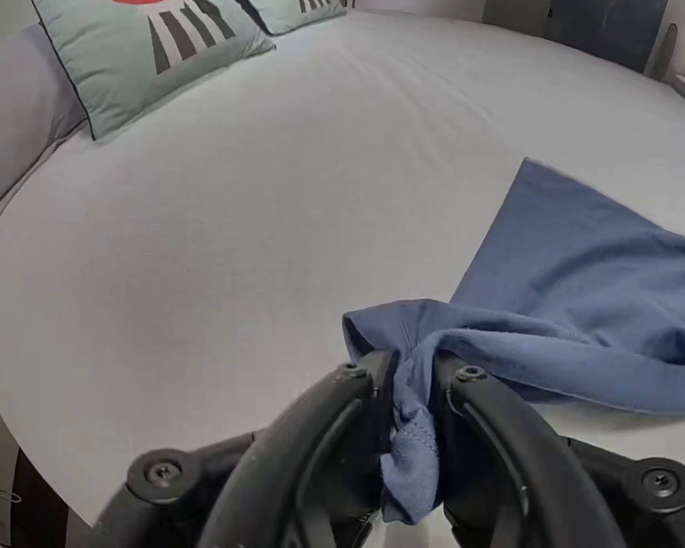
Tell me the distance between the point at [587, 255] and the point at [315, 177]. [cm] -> about 23.3 cm
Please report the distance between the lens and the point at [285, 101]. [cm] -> about 37.4 cm
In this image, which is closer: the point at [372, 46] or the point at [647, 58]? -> the point at [372, 46]
